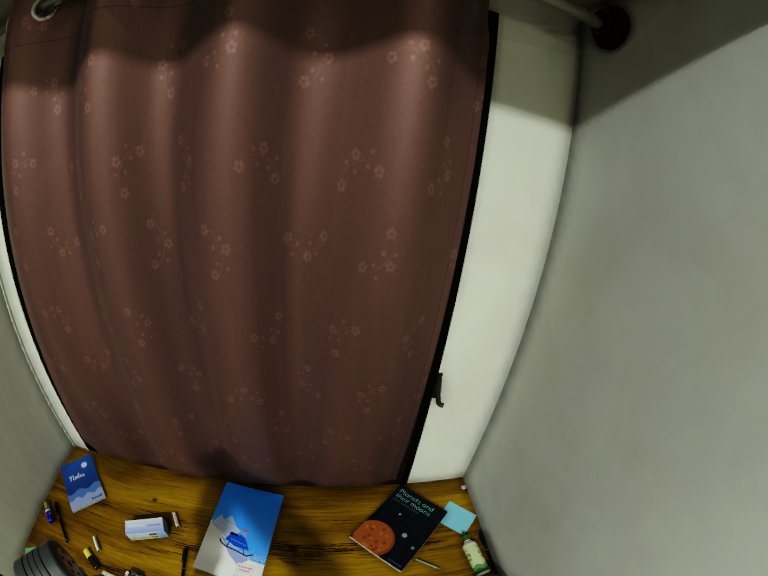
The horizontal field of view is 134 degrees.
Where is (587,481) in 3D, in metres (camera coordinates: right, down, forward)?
(0.322, 0.306, 0.387)

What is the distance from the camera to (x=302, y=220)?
461 mm

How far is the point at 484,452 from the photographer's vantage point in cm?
73.9

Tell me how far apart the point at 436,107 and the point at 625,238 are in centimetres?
31.6

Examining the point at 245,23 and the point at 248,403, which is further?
the point at 248,403

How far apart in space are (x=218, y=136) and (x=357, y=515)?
85.8 centimetres

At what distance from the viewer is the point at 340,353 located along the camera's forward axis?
1.789ft

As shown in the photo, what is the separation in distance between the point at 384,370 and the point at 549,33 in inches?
26.04

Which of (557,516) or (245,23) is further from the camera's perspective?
(557,516)

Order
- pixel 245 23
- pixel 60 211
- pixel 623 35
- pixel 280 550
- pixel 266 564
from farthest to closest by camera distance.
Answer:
pixel 280 550 > pixel 266 564 > pixel 60 211 > pixel 623 35 > pixel 245 23

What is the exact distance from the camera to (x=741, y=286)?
19.4 centimetres

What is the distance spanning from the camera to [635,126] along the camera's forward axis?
0.329 meters

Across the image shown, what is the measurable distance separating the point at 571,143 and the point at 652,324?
34.0 cm

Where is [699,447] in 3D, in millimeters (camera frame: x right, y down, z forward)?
(357, 181, 216)

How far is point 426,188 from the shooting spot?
1.341ft

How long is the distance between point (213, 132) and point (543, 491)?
0.782 metres

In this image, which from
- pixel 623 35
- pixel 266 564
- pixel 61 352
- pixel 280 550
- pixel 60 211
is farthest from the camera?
pixel 280 550

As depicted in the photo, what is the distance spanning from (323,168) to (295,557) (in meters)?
0.809

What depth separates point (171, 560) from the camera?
46.0 cm

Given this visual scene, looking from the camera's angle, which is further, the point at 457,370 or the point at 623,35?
the point at 457,370

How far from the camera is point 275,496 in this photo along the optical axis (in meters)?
0.705

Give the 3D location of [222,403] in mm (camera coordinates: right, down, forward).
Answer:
(-322, 230, 574)

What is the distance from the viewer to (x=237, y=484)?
2.359ft
